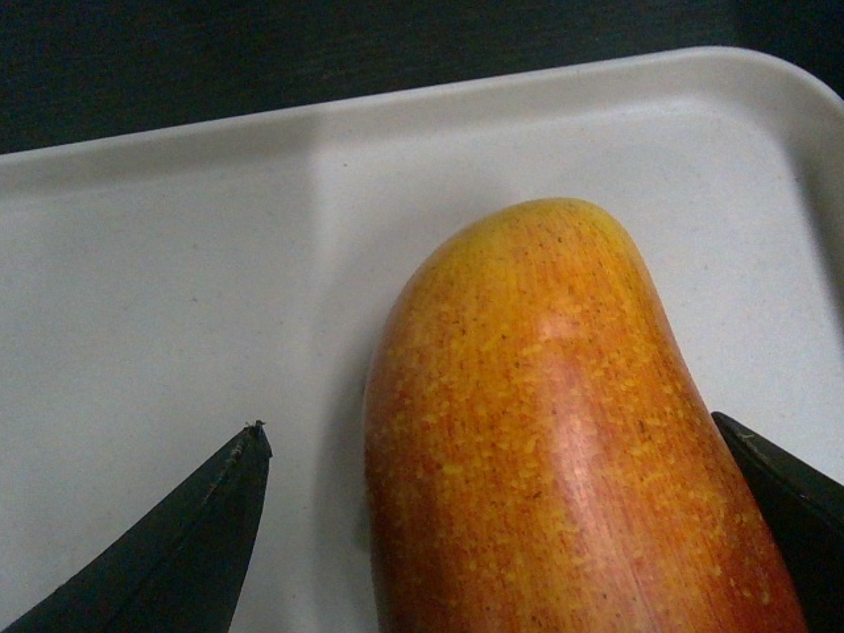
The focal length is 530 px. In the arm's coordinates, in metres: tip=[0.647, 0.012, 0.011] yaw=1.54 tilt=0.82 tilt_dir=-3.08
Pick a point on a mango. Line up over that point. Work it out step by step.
Mango: pixel (554, 437)
Spot straight below the gripper: (482, 447)
Offset right in the picture ≈ 0.010 m
Offset up in the picture ≈ -0.001 m
Picture right, in the arm's axes = (cos(yaw), sin(yaw)) = (cos(1.54), sin(1.54)) = (0.031, 1.000)
Picture up, in the arm's axes = (-sin(yaw), cos(yaw)) = (-1.000, 0.031)
Move = offset right · picture right + offset up · picture up = 0.010 · (0.031, 1.000) + (-0.001) · (-1.000, 0.031) = (0.001, 0.010) m
New position = tip + move = (0.647, 0.012) + (0.001, 0.010) = (0.648, 0.022) m
Length of the move = √(0.001² + 0.010²) = 0.010 m
Lined up to begin with (within 0.02 m)? 0.010 < 0.02, so yes
